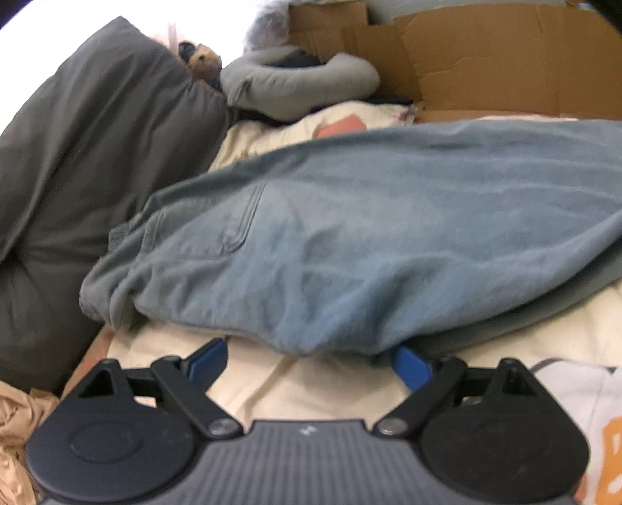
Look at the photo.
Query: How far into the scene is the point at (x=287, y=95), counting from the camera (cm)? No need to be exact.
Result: 36 cm.
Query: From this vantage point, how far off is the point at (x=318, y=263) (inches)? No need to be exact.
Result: 8 in, roughly.
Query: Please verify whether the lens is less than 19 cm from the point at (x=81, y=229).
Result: Nope
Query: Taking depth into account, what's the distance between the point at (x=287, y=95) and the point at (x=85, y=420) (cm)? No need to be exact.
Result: Around 43 cm.
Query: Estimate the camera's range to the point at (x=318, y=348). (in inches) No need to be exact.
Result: 6 in.
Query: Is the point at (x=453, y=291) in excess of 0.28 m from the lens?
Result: Nope
